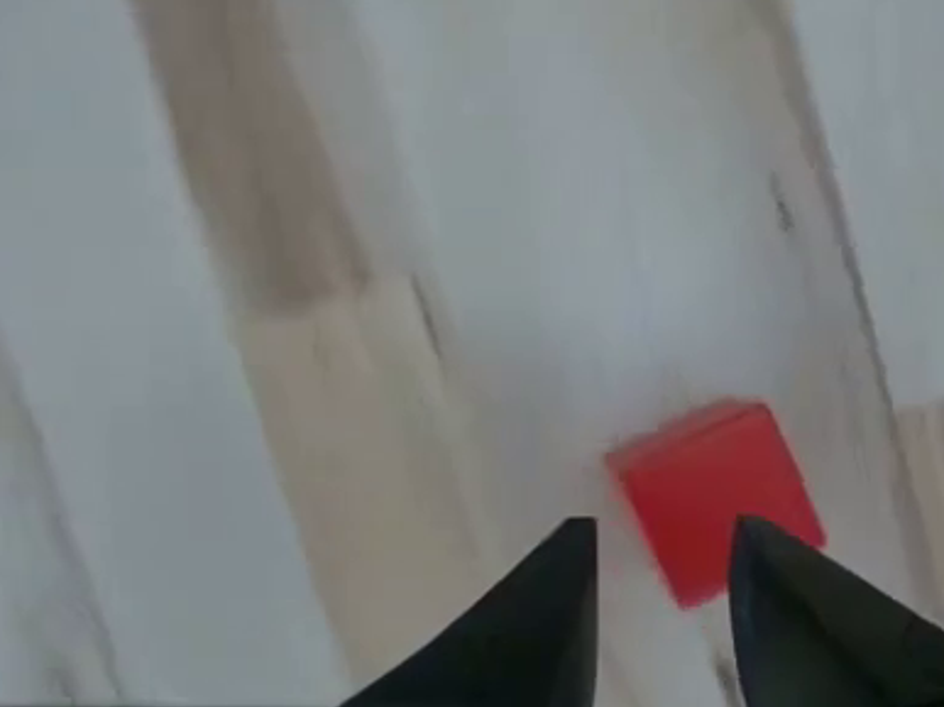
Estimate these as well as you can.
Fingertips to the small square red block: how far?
Approximately 1.6 inches

